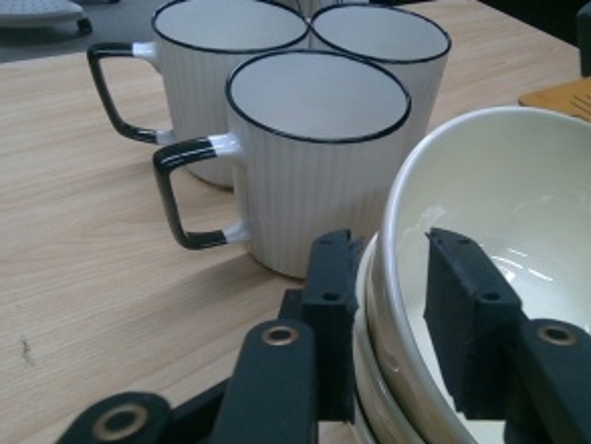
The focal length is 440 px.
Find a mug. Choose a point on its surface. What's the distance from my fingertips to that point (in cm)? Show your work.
Where the fingertips would meet: pixel (383, 271), depth: about 11.4 cm
Mug: pixel (319, 105), depth: about 24.6 cm
Ahead = object depth - fingertip depth = 24.6 - 11.4 = 13.2 cm
Right of the fingertips: about -2.4 cm
Down from the fingertips: about -8.4 cm
Distance = sqrt(ahead^2 + right^2 + down^2) = sqrt(13.2^2 + (-2.4)^2 + (-8.4)^2) = 15.8 cm
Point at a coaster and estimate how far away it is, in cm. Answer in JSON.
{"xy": [585, 97], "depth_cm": 44.8}
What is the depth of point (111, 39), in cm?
164.5
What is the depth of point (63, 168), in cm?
28.9
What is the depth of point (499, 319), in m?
0.073
